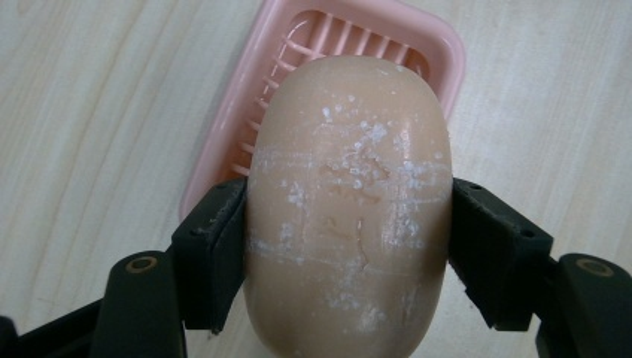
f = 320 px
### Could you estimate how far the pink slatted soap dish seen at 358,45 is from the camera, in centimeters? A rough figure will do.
15 cm

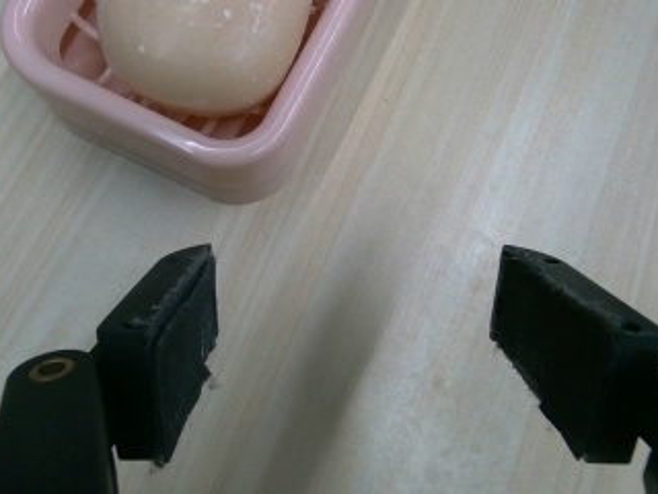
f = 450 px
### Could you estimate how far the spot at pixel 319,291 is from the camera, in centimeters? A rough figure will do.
15 cm

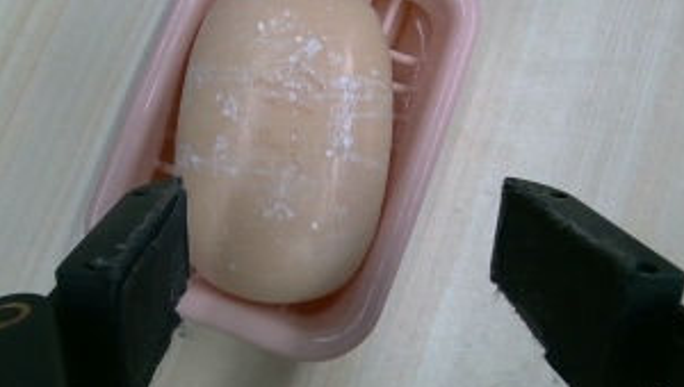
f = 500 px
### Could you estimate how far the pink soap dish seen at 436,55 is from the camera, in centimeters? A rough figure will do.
15 cm

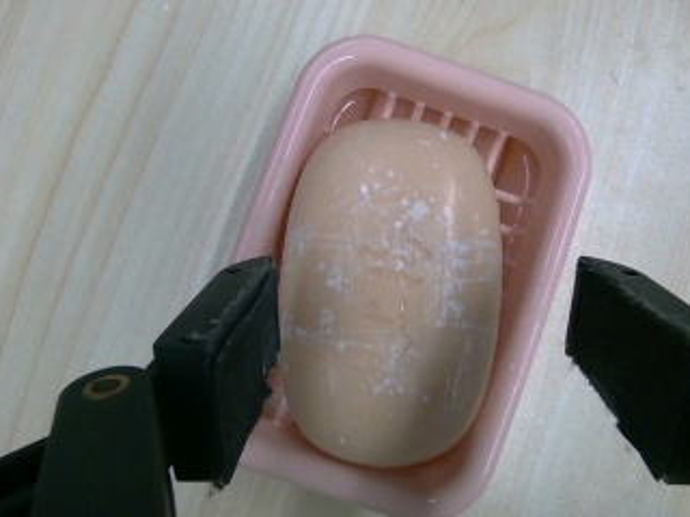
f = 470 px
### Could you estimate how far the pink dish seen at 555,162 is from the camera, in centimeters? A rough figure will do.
13 cm

